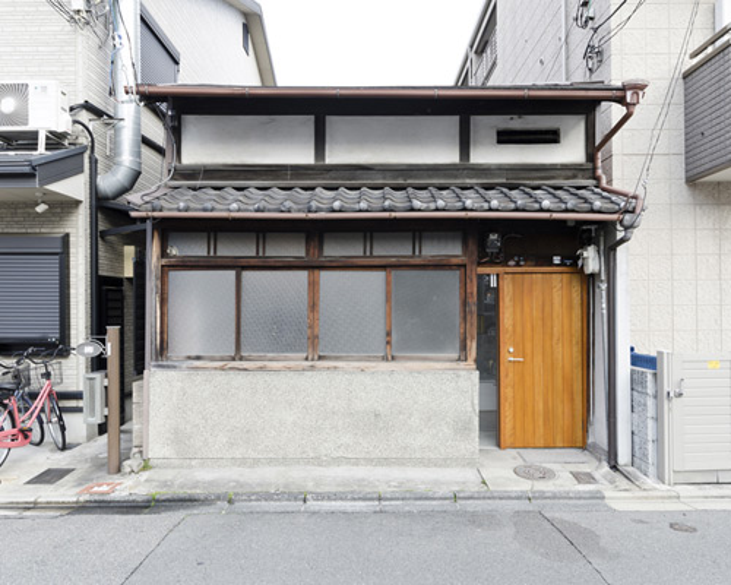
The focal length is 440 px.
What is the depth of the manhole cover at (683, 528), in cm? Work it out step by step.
Edges: (669, 525), (696, 530)
Actual size ≈ 28.5 cm
Size in pixels = √((696 - 669)² + (530 - 525)²) = 27 px
Depth = focal length × actual size / size in pixels = 440 × 28.5 / 27 = 464.4 cm
